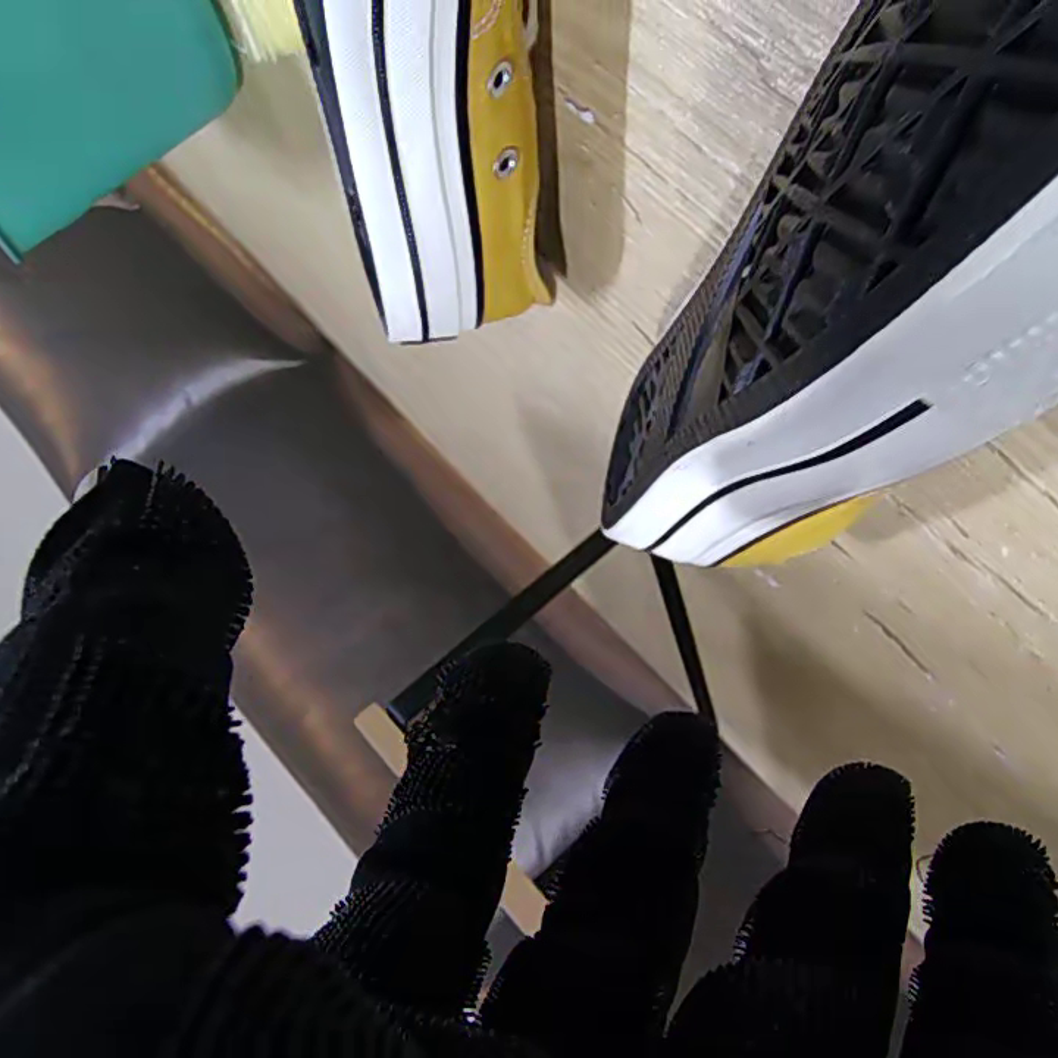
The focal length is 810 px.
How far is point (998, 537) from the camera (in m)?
0.218
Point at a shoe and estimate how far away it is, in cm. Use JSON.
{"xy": [418, 60], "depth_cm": 20.1}
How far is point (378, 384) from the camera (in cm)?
58.9
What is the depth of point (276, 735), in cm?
51.9
